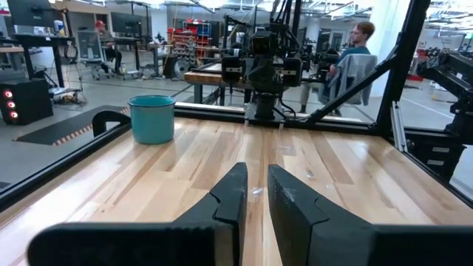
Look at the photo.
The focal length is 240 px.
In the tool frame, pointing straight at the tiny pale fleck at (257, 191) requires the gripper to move down.
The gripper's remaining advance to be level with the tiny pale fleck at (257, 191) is 26.7 centimetres.
